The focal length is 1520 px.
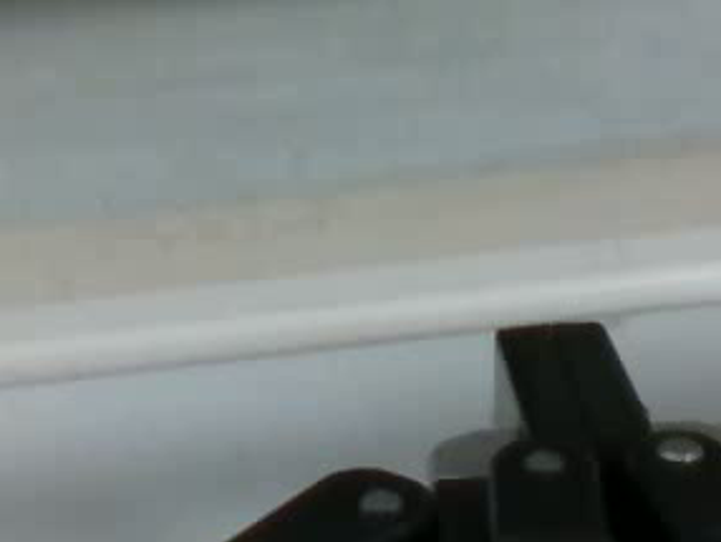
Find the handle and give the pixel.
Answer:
(268, 308)

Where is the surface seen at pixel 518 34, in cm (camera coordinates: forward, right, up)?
(41.1, 4.2, 6.4)

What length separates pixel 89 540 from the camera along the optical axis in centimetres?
34.6

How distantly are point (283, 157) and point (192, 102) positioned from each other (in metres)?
0.03

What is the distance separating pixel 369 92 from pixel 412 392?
0.09 metres

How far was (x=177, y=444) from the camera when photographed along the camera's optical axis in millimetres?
357

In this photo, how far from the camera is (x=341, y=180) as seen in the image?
1.281ft

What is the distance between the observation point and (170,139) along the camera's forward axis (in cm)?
39.6

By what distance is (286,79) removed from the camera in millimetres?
404

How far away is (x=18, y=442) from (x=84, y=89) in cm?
10.1

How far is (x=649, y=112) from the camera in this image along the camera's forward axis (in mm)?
399

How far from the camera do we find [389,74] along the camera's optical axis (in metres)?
0.41

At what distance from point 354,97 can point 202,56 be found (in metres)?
0.04

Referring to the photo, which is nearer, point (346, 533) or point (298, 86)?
point (346, 533)

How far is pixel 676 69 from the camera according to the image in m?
0.41

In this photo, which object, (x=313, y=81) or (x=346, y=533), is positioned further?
(x=313, y=81)

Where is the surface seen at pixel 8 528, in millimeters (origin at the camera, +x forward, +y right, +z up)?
(347, -80, -59)
